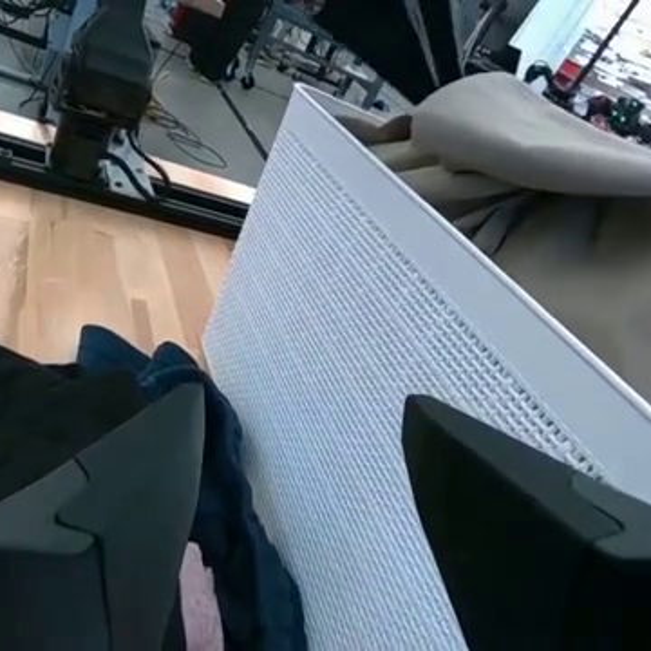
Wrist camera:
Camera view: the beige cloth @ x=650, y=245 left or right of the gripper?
right
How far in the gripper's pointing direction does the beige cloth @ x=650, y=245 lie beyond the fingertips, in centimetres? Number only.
15.1
